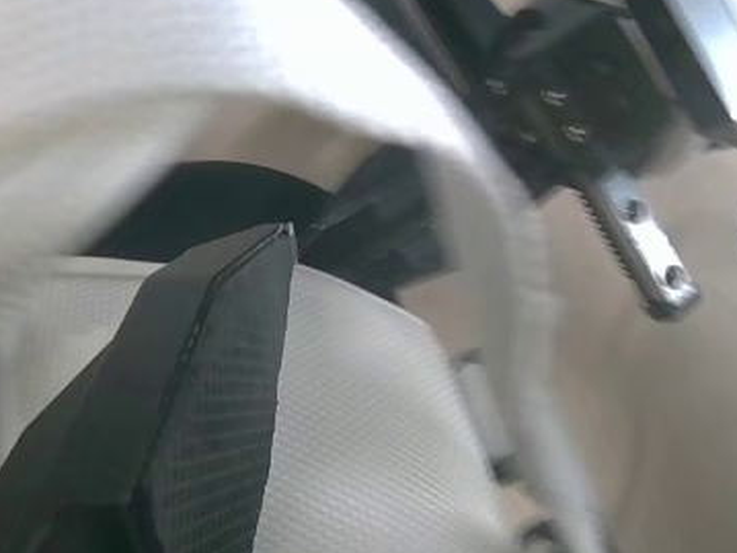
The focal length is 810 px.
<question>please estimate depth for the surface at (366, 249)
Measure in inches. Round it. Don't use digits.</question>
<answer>Seven inches.</answer>
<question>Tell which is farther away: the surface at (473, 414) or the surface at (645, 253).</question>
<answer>The surface at (645, 253).</answer>
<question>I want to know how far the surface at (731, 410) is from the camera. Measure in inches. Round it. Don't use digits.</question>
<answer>Twelve inches.</answer>
